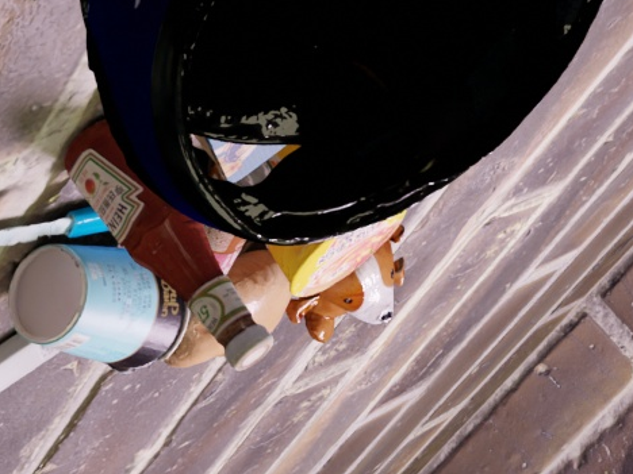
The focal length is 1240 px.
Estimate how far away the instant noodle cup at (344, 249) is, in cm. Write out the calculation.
Edges: (267, 248), (405, 211)
Real size ~ 13.4 cm
Size in pixels = sqrt((405 - 267)**2 + (248 - 211)**2) = 143 px
Distance from the camera = focal length * real size / size in pixels = 1240 * 13.4 / 143 = 116.2 cm
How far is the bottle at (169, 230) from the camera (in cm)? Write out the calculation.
Edges: (74, 140), (267, 352)
Real size ~ 20.2 cm
Size in pixels = sqrt((267 - 74)**2 + (352 - 140)**2) = 287 px
Distance from the camera = focal length * real size / size in pixels = 1240 * 20.2 / 287 = 87.3 cm
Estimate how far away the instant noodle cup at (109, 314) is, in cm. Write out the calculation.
Edges: (12, 278), (185, 327)
Real size ~ 14.6 cm
Size in pixels = sqrt((185 - 12)**2 + (327 - 278)**2) = 180 px
Distance from the camera = focal length * real size / size in pixels = 1240 * 14.6 / 180 = 100.6 cm
